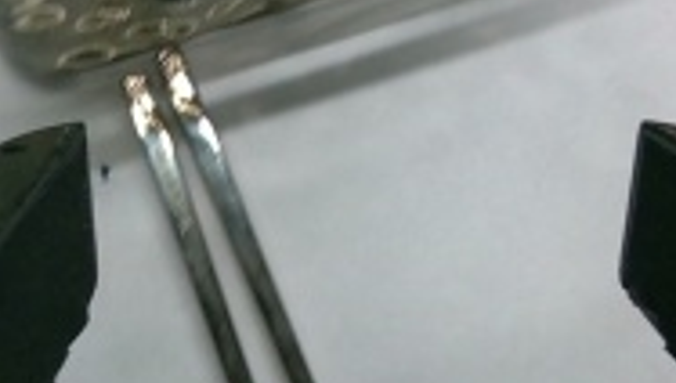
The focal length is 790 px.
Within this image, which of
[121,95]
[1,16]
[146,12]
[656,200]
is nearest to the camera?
[656,200]

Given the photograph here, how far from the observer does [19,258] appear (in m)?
0.076

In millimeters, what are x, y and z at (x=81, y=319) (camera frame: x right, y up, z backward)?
(-31, -15, -95)

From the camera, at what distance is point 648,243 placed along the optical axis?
3.88 inches

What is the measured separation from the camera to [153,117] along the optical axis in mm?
185

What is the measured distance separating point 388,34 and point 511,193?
1.99 inches

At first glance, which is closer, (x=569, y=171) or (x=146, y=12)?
(x=146, y=12)

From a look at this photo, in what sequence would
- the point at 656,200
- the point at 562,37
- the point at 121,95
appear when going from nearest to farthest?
the point at 656,200 < the point at 121,95 < the point at 562,37

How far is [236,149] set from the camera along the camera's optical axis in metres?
0.189

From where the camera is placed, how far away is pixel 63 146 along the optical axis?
90 mm

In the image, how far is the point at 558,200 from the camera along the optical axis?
0.658 ft

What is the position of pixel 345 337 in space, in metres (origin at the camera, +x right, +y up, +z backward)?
(0.001, -0.033, -0.186)

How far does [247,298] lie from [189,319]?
1.4 centimetres

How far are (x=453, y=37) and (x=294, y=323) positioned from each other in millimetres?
83

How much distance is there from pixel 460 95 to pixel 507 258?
0.042 meters

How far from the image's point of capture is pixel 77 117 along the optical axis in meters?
0.183

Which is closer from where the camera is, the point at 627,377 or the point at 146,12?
the point at 146,12

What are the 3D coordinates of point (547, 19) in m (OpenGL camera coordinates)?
(0.056, 0.046, -0.209)

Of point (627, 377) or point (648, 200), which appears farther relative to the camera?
point (627, 377)

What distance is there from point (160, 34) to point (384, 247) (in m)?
0.073

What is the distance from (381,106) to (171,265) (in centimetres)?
6.4

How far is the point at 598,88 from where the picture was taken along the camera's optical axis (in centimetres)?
20.8

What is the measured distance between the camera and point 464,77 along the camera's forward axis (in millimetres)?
202
